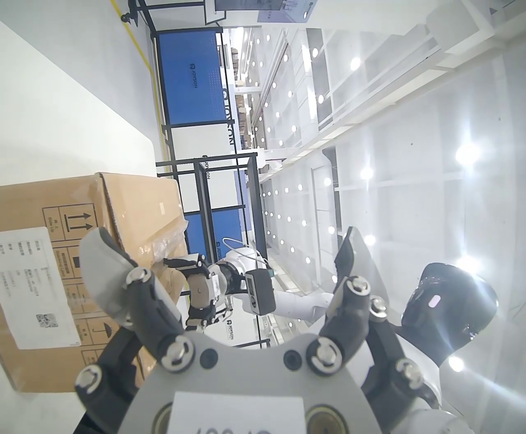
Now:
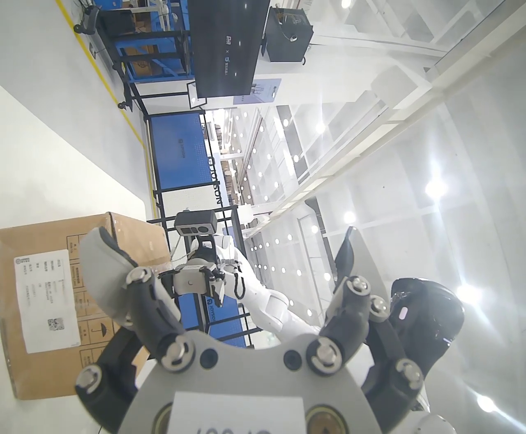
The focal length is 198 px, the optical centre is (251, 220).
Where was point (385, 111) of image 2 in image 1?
[435, 54]
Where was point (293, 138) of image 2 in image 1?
[320, 73]
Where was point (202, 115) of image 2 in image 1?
[219, 34]
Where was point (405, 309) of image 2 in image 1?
[437, 297]
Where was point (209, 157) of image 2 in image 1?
[224, 89]
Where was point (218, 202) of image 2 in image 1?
[231, 143]
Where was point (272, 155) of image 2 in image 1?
[293, 92]
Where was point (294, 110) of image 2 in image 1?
[328, 37]
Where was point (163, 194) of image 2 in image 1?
[173, 130]
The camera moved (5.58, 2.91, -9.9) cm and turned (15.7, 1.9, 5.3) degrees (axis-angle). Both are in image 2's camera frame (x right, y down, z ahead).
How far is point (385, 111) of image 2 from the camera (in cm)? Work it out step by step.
In image 1: (435, 54)
Lens distortion: too large to triangulate
Depth ≈ 355.2 cm
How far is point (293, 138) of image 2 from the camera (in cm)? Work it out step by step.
In image 1: (320, 73)
Lens distortion: too large to triangulate
Depth ≈ 522.7 cm
